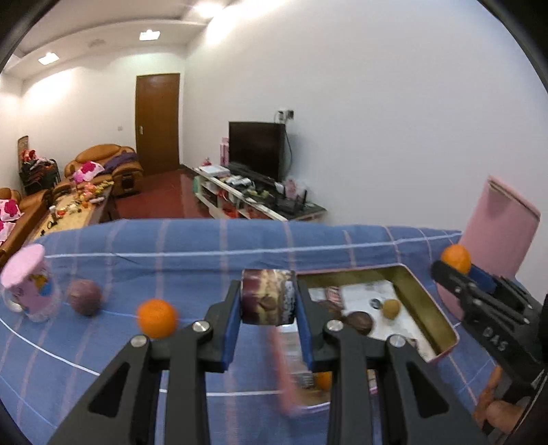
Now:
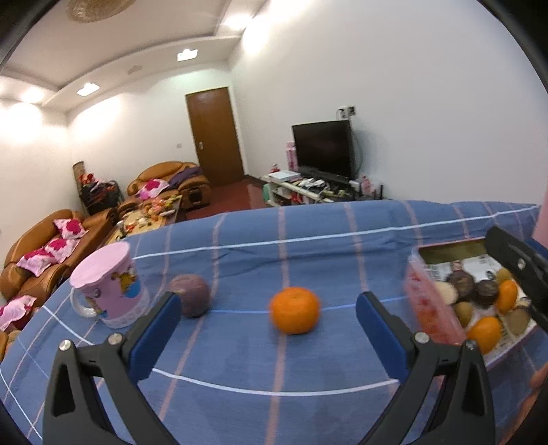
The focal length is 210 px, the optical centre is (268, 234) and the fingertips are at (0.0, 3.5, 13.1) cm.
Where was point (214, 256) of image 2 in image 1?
[109, 263]
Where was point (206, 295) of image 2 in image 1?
[97, 298]
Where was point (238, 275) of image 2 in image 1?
[126, 281]
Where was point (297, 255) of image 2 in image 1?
[171, 269]
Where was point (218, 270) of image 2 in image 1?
[112, 275]
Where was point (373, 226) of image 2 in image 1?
[244, 246]
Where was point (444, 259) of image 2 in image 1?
[321, 283]
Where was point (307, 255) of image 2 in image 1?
[179, 269]
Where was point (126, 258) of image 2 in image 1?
[40, 262]
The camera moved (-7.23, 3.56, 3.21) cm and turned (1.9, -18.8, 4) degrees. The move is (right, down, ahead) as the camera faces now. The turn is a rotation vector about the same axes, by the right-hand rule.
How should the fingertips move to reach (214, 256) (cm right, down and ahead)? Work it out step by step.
Match in image 1: (109, 263)
Lens distortion: too large to triangulate
Depth ≈ 27.7 cm
Right of the camera ≈ -7.3 cm
Down from the camera ≈ 3.1 cm
Offset = (right, down, depth) - fingertips = (-7.3, 3.1, 27.7) - (0.0, 3.5, 13.1) = (-7.3, -0.4, 14.6) cm
If I closed now, would that point be between the fingertips? no
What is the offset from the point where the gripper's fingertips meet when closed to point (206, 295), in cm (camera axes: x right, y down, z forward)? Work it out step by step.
Match in image 1: (97, 298)
Lens distortion: too large to triangulate
Depth ≈ 21.5 cm
Right of the camera ≈ -6.7 cm
Down from the camera ≈ 6.7 cm
Offset = (right, down, depth) - fingertips = (-6.7, 6.7, 21.5) - (0.0, 3.5, 13.1) = (-6.7, 3.2, 8.4) cm
If I closed now, would that point be between the fingertips? no
